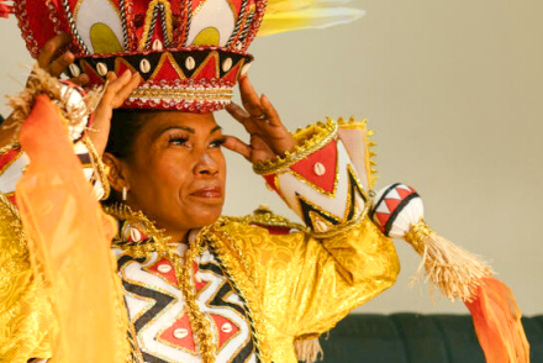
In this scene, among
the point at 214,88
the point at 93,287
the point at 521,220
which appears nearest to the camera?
the point at 93,287

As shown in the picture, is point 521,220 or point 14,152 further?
point 521,220

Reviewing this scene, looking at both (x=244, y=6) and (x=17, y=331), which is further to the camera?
(x=244, y=6)

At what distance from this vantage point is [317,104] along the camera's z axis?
351cm

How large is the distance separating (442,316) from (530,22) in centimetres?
132

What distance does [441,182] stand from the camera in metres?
3.87

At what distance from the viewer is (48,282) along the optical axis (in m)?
1.30

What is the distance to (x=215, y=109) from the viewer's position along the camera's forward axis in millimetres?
1610

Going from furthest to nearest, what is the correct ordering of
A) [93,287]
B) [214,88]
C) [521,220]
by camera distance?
[521,220], [214,88], [93,287]

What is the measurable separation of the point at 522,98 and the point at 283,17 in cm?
242

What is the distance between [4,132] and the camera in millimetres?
1441

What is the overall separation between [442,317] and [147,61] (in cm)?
210

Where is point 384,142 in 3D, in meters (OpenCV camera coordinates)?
(0.38, -0.13, 3.69)

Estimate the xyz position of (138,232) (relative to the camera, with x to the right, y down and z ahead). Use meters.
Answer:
(-0.20, 0.08, 1.60)

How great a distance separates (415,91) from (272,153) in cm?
205

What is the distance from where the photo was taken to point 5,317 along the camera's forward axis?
1.33 meters

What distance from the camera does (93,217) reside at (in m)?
1.32

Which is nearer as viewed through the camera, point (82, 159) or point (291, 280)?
point (82, 159)

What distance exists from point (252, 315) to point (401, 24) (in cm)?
228

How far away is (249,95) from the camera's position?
1763 millimetres

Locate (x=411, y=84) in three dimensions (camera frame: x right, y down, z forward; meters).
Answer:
(0.48, -0.34, 3.78)

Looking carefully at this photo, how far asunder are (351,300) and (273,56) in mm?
1704

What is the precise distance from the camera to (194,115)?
1.57m
